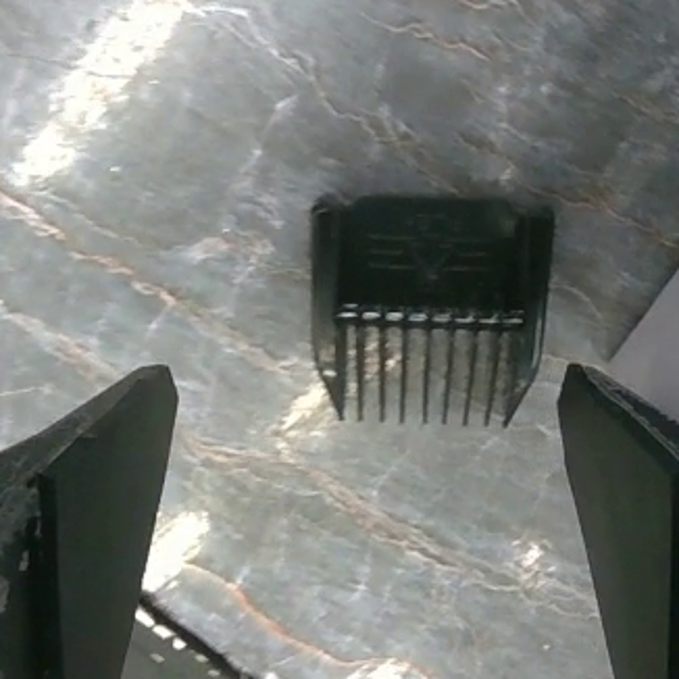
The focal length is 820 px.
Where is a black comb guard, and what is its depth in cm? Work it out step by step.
Position in the image: (430, 286)
Opposite edges: (313, 307), (544, 312)
Apparent size = √((544 − 313)² + (312 − 307)²) = 231 px
True size ≈ 4.8 cm
Distance = focal length × true size ÷ apparent size = 820 × 4.8 ÷ 231 = 17.0 cm
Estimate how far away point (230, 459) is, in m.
0.195
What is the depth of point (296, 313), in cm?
18.2
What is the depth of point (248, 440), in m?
0.193
